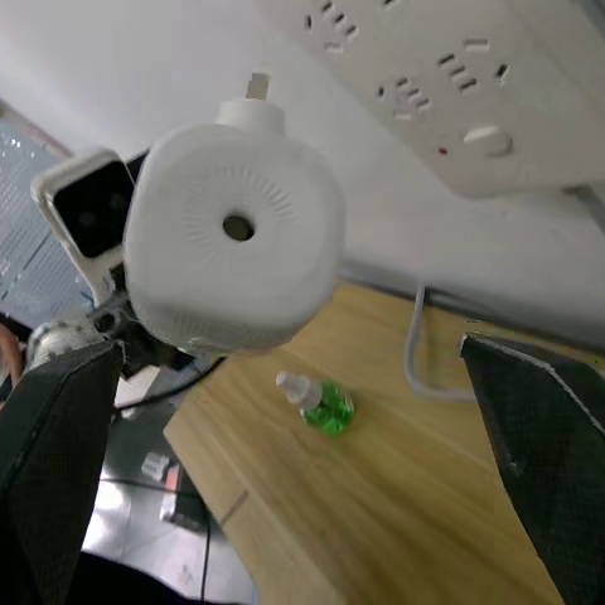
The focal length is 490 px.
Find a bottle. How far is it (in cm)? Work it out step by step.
Pixel: (325, 409)
Endpoints: (301, 413), (329, 382)
Size in the image = sqrt((329 - 301)^2 + (413 - 382)^2) = 42 px
True size: about 3.9 cm
Distance from the camera = focal length * true size / size in the image = 490 * 3.9 / 42 = 45.5 cm
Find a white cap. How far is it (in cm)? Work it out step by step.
Pixel: (304, 393)
Endpoints: (277, 377), (319, 403)
Size in the image = sqrt((319 - 277)^2 + (403 - 377)^2) = 49 px
True size: about 4.5 cm
Distance from the camera = focal length * true size / size in the image = 490 * 4.5 / 49 = 45.0 cm
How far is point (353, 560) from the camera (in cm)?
36.5
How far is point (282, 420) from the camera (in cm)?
50.0
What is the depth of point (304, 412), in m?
0.435
